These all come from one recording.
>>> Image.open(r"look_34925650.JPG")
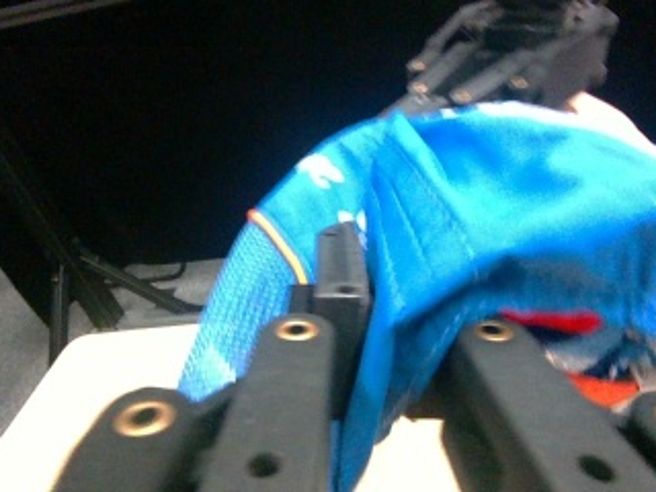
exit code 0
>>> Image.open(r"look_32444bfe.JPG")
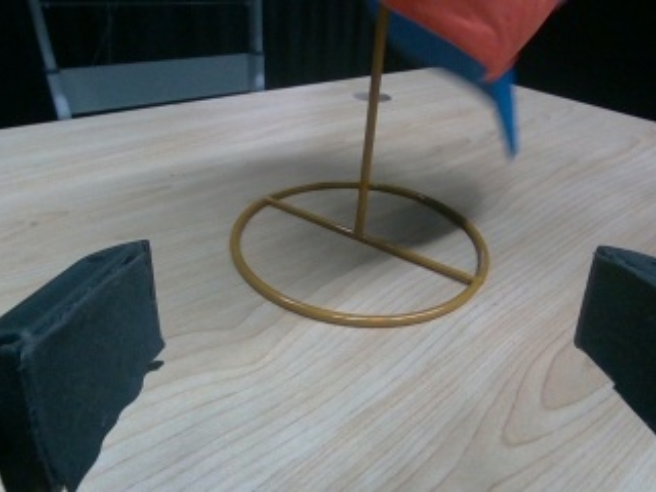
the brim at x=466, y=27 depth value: 183 mm
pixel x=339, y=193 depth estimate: 337 mm
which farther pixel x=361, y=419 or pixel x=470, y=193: pixel x=470, y=193
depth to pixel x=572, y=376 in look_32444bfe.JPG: 197 mm
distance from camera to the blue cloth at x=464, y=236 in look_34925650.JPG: 80 mm
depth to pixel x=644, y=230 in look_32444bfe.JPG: 316 mm
